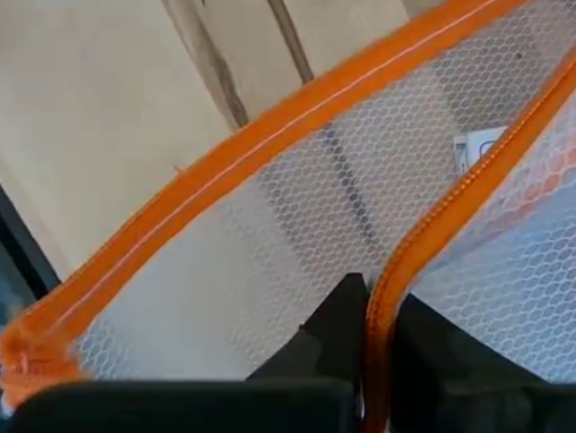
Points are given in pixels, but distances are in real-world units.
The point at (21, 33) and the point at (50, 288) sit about 10.7 cm from each other.
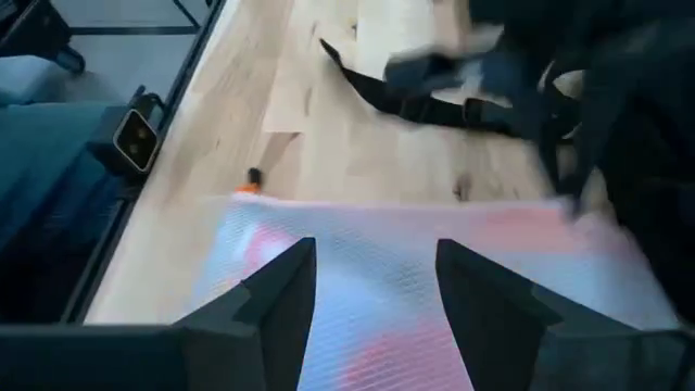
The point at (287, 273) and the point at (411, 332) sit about 17.7 cm from each other.
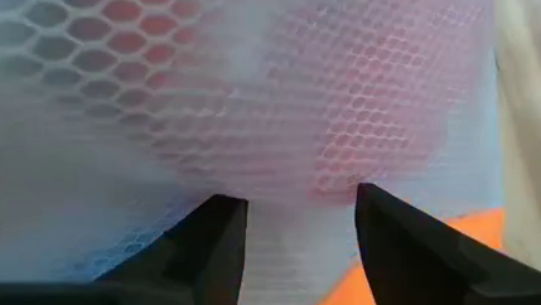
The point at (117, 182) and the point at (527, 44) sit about 17.8 cm from each other.
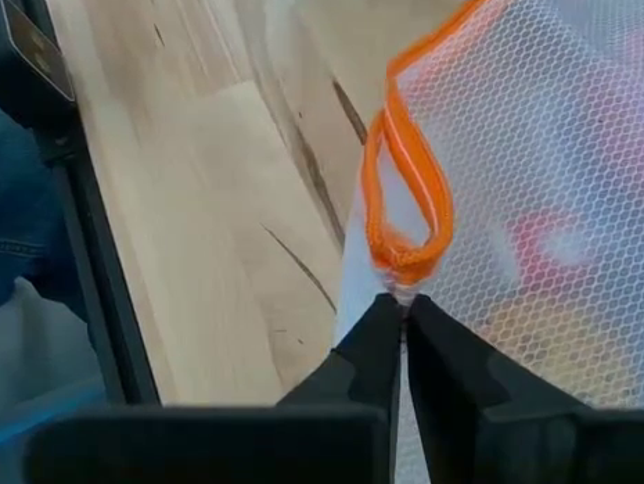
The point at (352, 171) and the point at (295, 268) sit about 5.9 cm from each other.
